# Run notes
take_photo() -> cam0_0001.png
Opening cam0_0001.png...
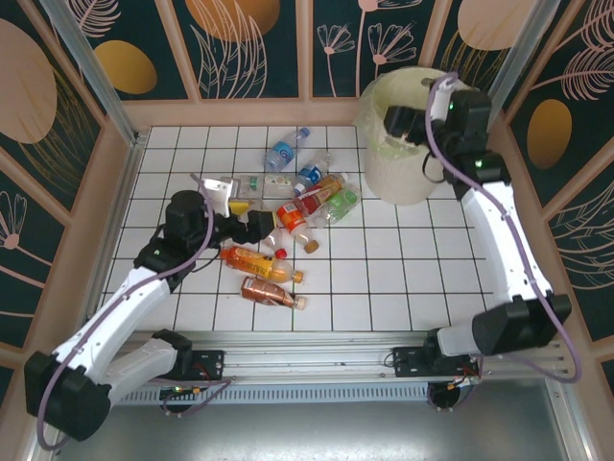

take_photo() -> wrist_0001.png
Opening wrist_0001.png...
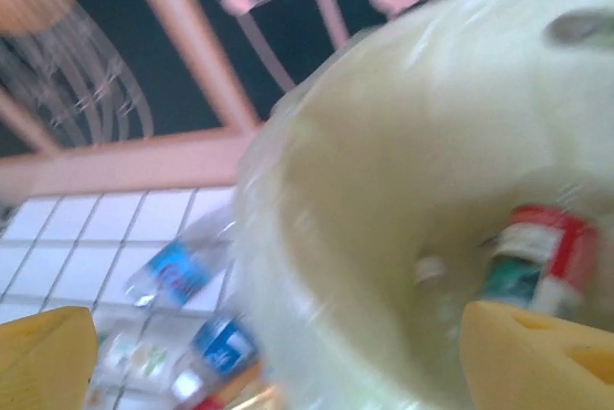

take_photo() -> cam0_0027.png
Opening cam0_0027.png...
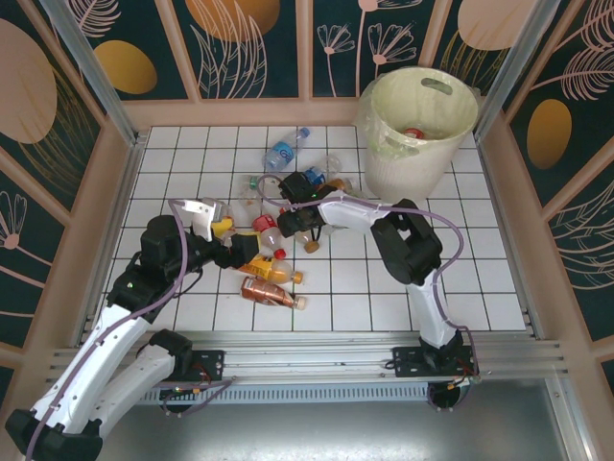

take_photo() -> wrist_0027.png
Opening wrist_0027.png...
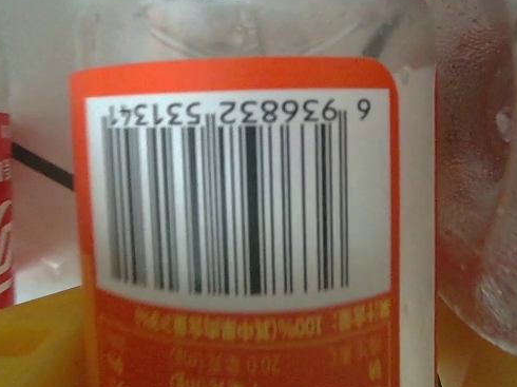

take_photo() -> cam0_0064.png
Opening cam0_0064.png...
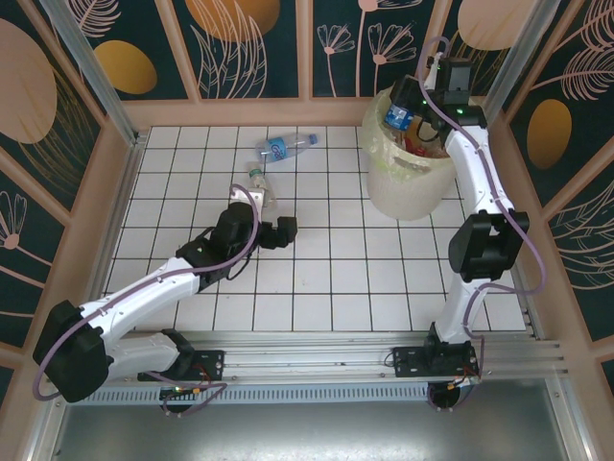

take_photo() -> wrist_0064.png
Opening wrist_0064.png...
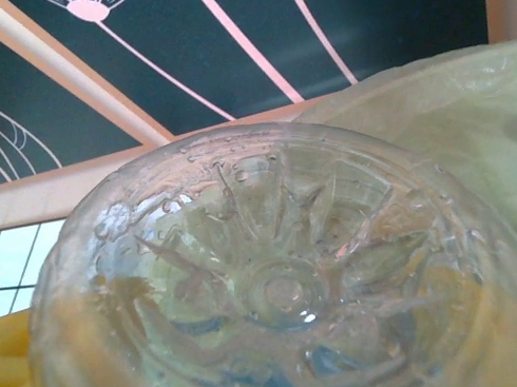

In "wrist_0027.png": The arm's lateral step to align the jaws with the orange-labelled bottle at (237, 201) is 0.6 centimetres to the left.
